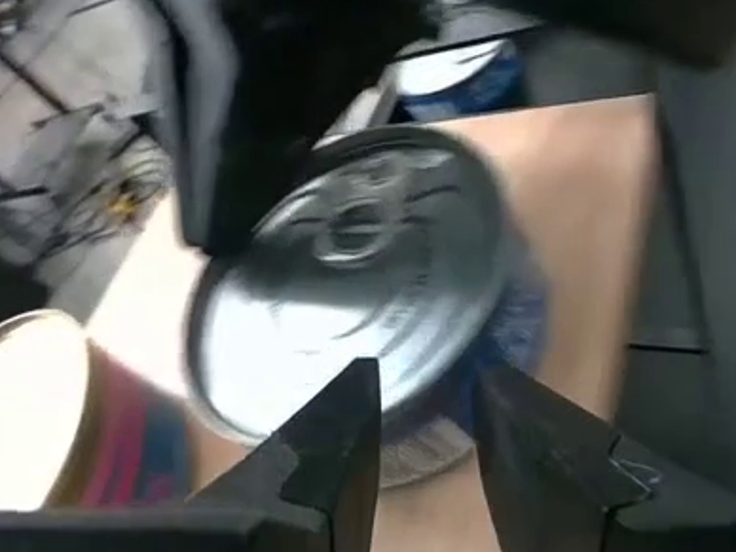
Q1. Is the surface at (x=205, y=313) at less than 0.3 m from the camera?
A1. Yes.

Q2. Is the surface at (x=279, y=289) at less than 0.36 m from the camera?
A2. Yes.

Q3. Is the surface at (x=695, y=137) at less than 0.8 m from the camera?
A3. Yes.

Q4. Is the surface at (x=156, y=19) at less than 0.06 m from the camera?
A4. No.

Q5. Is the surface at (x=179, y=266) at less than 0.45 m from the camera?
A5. Yes.

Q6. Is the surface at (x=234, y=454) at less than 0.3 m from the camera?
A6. Yes.

